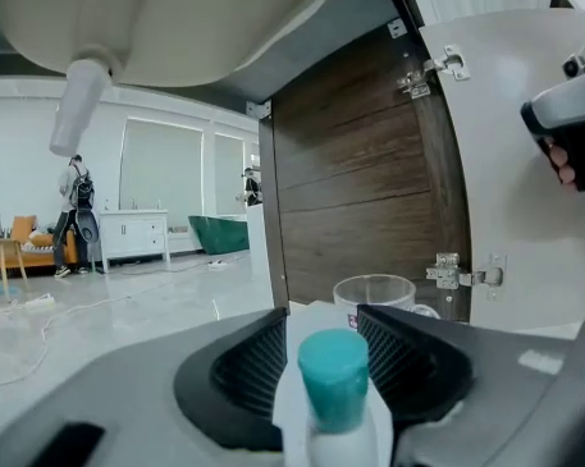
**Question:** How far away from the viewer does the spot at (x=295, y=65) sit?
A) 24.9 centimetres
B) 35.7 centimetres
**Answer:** B)

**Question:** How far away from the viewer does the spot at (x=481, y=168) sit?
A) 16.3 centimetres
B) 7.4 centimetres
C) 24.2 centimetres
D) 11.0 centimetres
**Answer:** A)

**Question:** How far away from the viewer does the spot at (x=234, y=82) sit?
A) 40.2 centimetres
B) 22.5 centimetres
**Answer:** A)

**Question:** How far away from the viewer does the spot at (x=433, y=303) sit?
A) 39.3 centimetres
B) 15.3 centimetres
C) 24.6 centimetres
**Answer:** C)

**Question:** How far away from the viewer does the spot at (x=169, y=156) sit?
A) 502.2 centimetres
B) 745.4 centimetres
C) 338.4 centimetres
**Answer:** C)

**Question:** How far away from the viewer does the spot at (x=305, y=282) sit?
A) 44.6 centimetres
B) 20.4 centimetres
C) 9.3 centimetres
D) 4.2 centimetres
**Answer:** A)

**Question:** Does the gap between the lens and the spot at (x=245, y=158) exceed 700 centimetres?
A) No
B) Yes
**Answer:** A)

